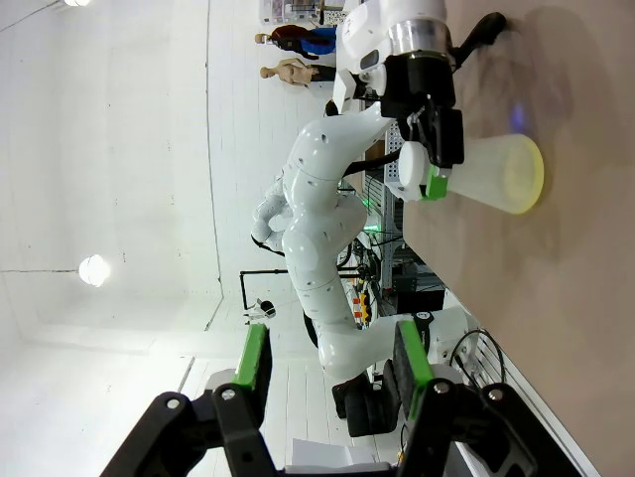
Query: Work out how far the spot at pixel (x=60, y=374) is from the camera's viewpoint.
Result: about 272.7 centimetres
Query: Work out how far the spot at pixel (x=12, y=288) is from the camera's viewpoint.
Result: about 320.3 centimetres
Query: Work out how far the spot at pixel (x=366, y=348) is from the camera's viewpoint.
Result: about 83.1 centimetres
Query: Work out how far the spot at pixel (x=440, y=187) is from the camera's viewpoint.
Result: about 37.6 centimetres
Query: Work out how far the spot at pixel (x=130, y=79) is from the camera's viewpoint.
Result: about 345.0 centimetres
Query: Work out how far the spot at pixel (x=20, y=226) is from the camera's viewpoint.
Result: about 323.6 centimetres
